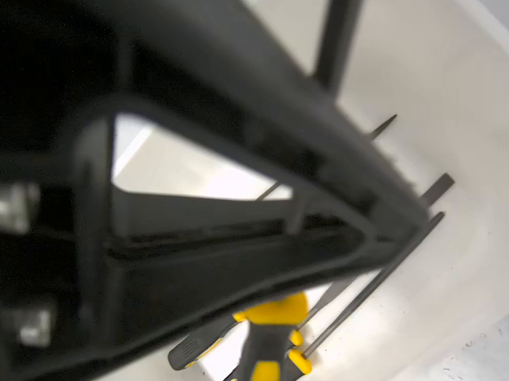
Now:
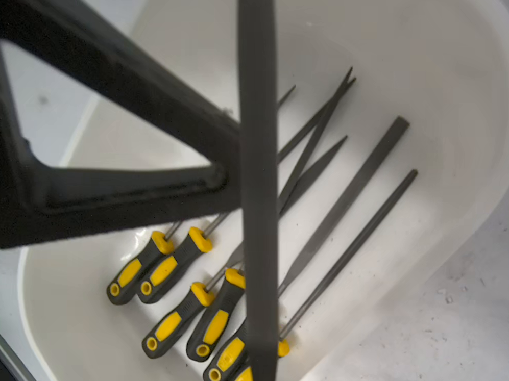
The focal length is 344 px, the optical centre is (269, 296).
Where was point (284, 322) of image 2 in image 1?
[309, 342]
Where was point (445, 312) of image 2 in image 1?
[465, 353]
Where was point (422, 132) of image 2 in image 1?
[464, 188]
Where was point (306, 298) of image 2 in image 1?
[332, 320]
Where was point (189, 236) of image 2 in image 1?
hidden
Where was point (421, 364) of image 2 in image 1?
out of view
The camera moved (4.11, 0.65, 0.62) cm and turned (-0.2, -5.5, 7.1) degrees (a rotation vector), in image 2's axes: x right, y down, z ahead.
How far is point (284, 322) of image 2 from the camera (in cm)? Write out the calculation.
In image 1: (309, 342)
Lens distortion: small
Corrected for the turn = (309, 342) rotated by (0.2, 5.5, -7.1) degrees = (348, 334)
Parallax in x = 348 − 284 = 64 px
Pixels from centre = 348 − 269 = 79 px
Depth = (focal length × move right − pixels from centre × move ahead) / parallax = (344 × 4.11 − 79 × 0.62) / 64 = (1413.84 − 48.98) / 64 = 1364.86 / 64 = 21.3 cm
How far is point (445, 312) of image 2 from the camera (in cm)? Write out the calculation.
In image 1: (465, 353)
Lens distortion: small
Corrected for the turn = (465, 353) rotated by (0.2, 5.5, -7.1) degrees = (517, 327)
Parallax in x = 517 − 445 = 72 px
Pixels from centre = 517 − 269 = 248 px
Depth = (focal length × move right − pixels from centre × move ahead) / parallax = (344 × 4.11 − 248 × 0.62) / 72 = (1413.84 − 153.76) / 72 = 1260.08 / 72 = 17.5 cm
